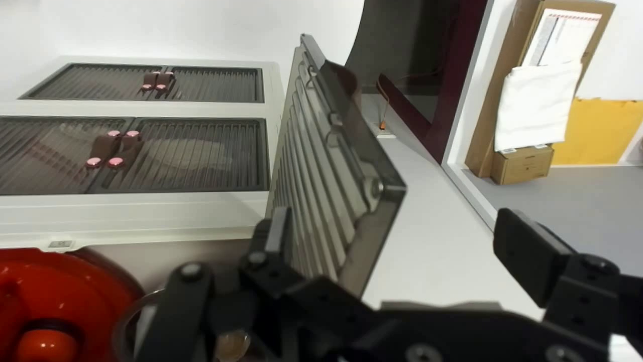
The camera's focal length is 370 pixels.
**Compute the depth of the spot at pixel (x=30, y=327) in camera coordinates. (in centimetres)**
38.2 cm or so.

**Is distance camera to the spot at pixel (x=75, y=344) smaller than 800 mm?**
yep

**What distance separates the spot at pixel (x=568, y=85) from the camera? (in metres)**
About 0.834 m.

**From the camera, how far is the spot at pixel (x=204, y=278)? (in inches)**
Close to 4.1 in.

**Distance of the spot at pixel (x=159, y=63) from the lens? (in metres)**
Close to 0.779 m.

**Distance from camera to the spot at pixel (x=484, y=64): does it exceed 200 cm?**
nope

